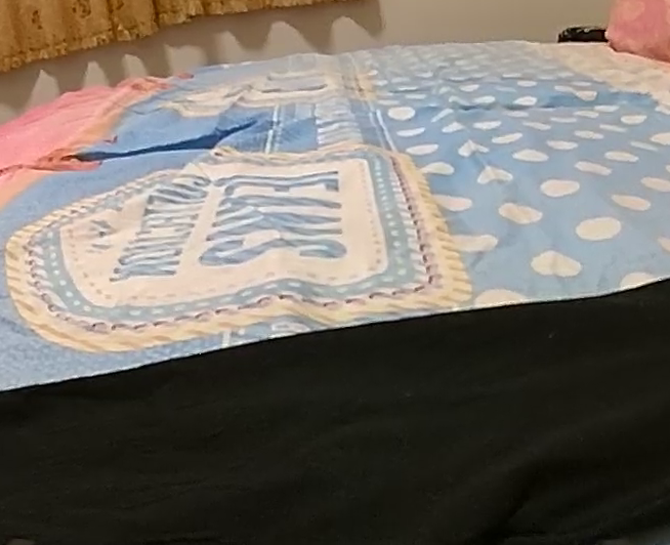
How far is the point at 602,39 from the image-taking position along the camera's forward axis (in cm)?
167.8

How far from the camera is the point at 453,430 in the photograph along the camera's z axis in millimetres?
230

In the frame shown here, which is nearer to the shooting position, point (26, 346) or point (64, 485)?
point (64, 485)

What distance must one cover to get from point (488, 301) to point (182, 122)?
0.591 m

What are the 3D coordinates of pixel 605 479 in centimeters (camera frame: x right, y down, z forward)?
(9.7, 7.0, 19.8)

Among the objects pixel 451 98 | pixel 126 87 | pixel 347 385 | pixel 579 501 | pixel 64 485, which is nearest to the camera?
pixel 579 501

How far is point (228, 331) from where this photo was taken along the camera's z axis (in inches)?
13.12

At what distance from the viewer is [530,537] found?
0.604 ft

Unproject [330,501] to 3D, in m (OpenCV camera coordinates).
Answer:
(-0.001, 0.078, 0.203)

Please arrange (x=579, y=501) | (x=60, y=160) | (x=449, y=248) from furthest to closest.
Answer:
(x=60, y=160) > (x=449, y=248) > (x=579, y=501)

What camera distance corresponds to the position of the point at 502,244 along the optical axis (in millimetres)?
396

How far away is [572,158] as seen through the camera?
0.528 meters

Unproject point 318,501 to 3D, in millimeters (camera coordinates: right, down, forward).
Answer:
(-6, 78, 204)

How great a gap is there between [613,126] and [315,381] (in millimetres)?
524

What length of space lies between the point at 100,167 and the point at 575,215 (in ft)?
1.637

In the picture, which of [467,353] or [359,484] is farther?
[467,353]

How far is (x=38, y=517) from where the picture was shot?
0.204m

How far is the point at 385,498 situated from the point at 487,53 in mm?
1151

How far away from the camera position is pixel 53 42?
6.441 ft

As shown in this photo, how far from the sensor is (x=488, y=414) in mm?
237

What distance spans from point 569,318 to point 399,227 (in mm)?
162

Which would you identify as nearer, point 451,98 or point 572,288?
point 572,288

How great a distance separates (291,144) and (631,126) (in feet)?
1.233
